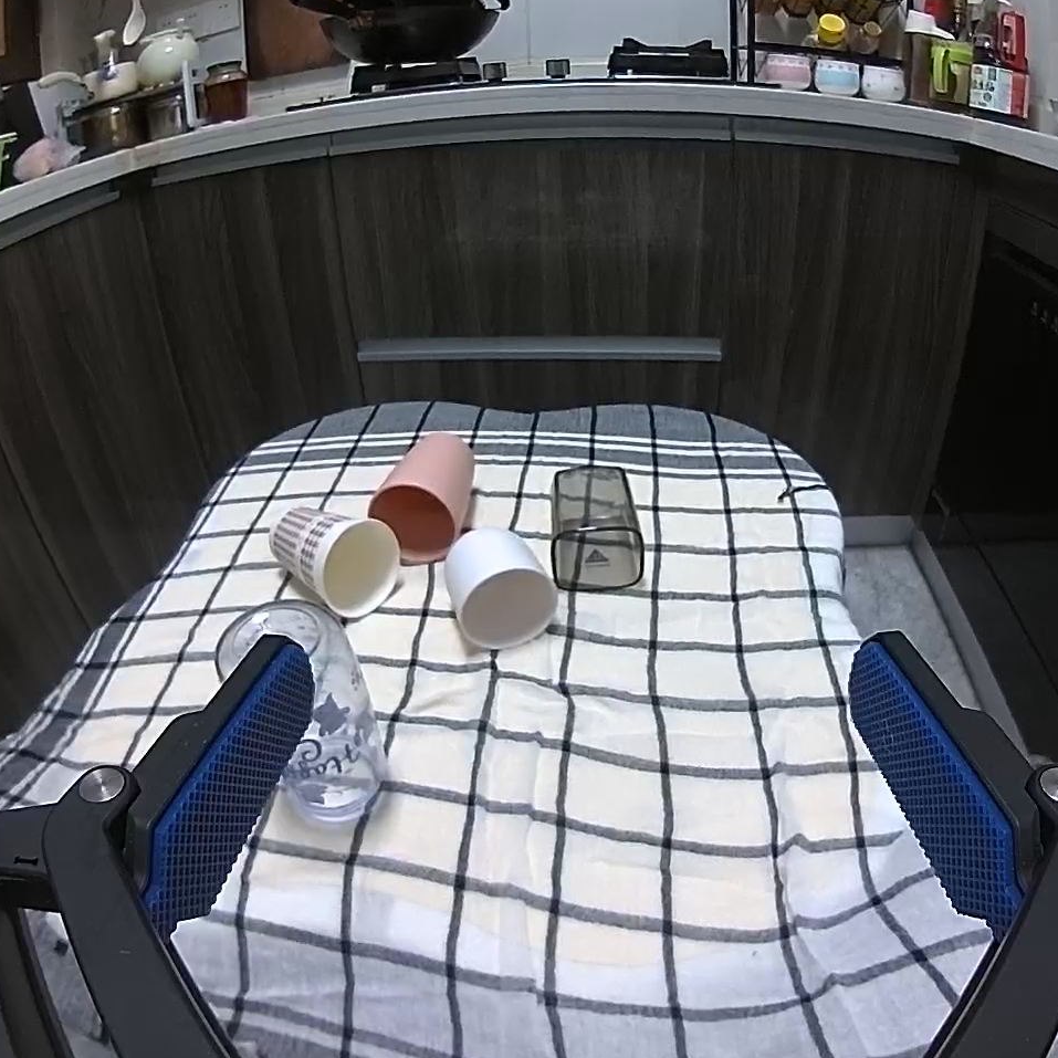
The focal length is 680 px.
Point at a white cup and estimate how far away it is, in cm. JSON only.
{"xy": [500, 589], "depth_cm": 42.5}
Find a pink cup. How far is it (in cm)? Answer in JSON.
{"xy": [426, 494], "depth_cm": 51.7}
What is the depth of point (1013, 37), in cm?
76.2
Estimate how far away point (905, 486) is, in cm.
113.8
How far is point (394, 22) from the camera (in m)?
0.939
